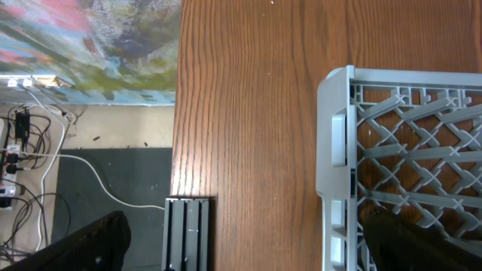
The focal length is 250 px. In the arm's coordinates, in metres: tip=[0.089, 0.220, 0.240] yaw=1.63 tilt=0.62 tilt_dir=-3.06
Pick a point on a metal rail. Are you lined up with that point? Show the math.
Metal rail: at (187, 234)
Spot straight below the gripper: (244, 190)
Gap right in the picture ~ -0.074 m
Gap up in the picture ~ -0.057 m
Picture right, in the arm's axes = (cos(yaw), sin(yaw)) = (cos(1.63), sin(1.63)) = (-0.059, 0.998)
Picture up, in the arm's axes = (-sin(yaw), cos(yaw)) = (-0.998, -0.059)
Move = gap right * picture right + gap up * picture up = -0.074 * (-0.059, 0.998) + (-0.057) * (-0.998, -0.059) = (0.061, -0.070) m
Goal = tip + move = (0.089, 0.220) + (0.061, -0.070) = (0.150, 0.150) m
Distance to move = sqrt(0.061**2 + (-0.070)**2) = 0.093 m
Lined up (within 0.02 m)? 0.093 >= 0.02, so no
